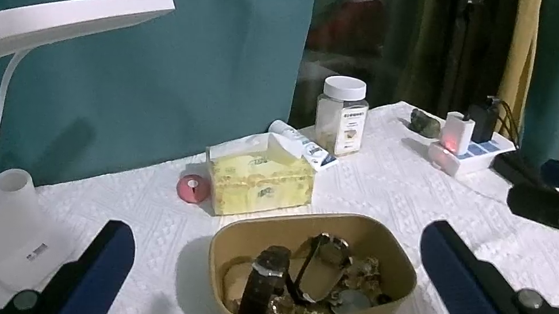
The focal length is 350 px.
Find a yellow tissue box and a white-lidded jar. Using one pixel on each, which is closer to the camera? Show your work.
Yellow tissue box: at (262, 180), depth ≈ 39.5 cm
White-lidded jar: at (342, 107), depth ≈ 51.5 cm
Depths: 39.5 < 51.5
Closer to the camera: yellow tissue box
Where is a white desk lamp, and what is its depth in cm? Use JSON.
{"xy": [16, 242], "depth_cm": 27.2}
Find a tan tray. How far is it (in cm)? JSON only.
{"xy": [237, 242], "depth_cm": 31.7}
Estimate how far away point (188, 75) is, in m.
0.436
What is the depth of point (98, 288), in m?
0.076
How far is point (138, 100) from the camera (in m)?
0.421
